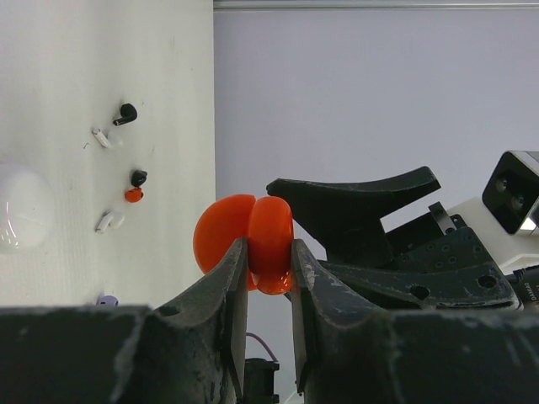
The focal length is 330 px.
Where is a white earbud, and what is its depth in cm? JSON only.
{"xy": [109, 140], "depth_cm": 28.8}
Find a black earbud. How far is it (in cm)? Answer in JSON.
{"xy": [128, 111], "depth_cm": 31.8}
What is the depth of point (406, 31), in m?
0.775
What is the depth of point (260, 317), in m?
0.859
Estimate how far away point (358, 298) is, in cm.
8.3
